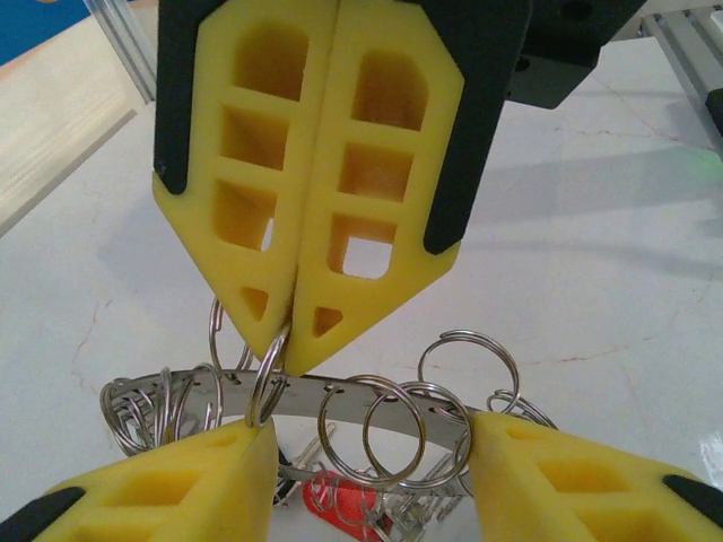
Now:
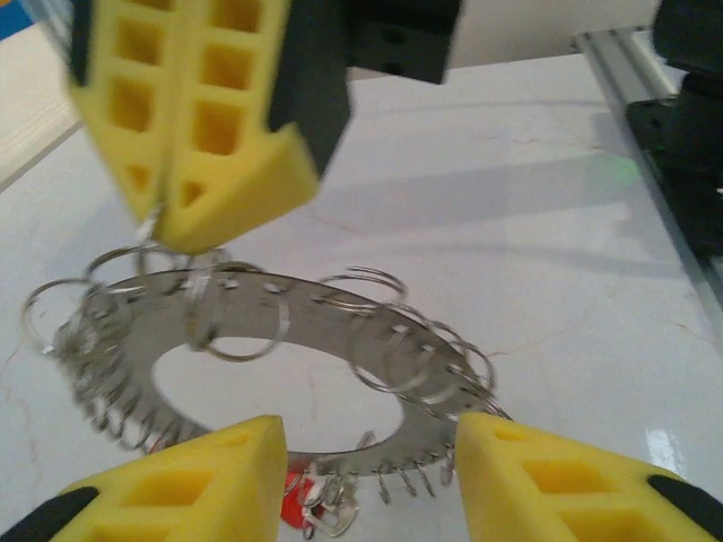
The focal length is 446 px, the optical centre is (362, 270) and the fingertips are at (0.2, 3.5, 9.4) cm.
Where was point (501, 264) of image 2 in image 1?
[573, 266]
